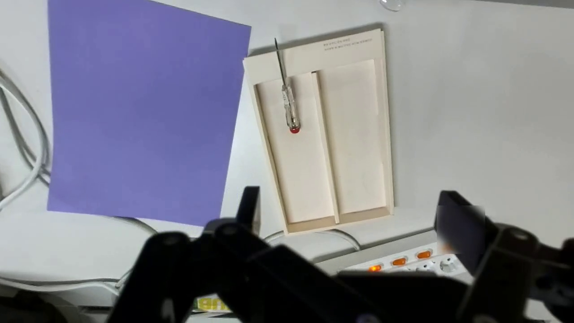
Tell me if the surface at (311, 171) is farther away than the surface at (232, 28). Return a boolean.

true

In this image, is the screwdriver located at (289, 105) over 40 in away from the camera? Return a boolean.

false

Is the surface at (460, 93) in excess of 10 in from the lens? Return a boolean.

true

So how far away from us is the box located at (349, 51) in this picture in inches? Use a full sentence.

Along the camera's viewing axis, the box located at (349, 51) is 17.0 in out.

Is distance camera to the surface at (23, 161) smaller than 11 in? Return a boolean.

false

How far do you reckon the surface at (69, 136) is from the surface at (460, 93) in inches? Use a full sentence.

The 3D distance between the surface at (69, 136) and the surface at (460, 93) comes to 22.9 in.

